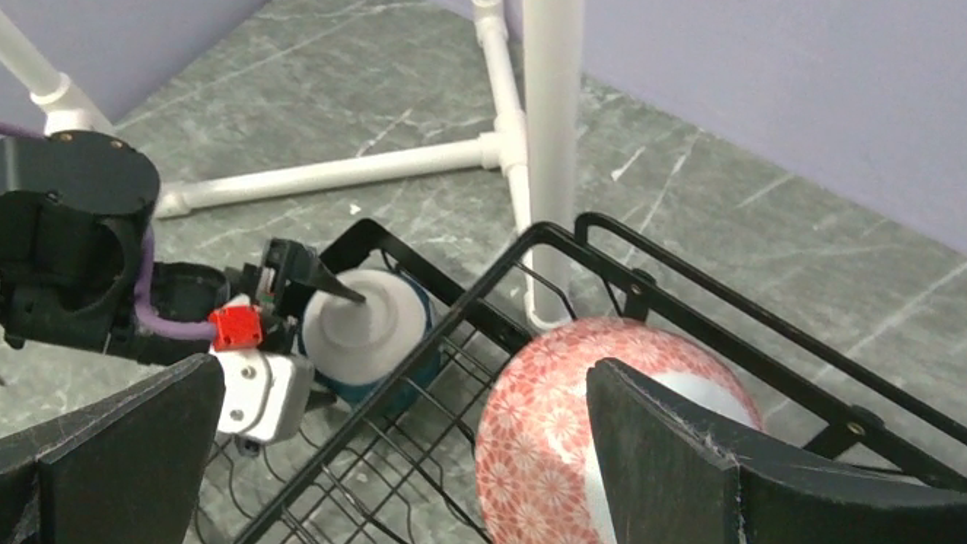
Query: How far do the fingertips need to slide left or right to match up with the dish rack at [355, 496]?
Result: Left by 2.0 inches
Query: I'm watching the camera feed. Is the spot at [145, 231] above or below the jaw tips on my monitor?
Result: Above
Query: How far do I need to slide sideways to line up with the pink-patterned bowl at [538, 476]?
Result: Right by 1.7 inches
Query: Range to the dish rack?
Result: 18.9 inches
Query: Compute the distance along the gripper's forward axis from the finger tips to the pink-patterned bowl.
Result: 0.3 inches
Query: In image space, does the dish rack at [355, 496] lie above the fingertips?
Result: No
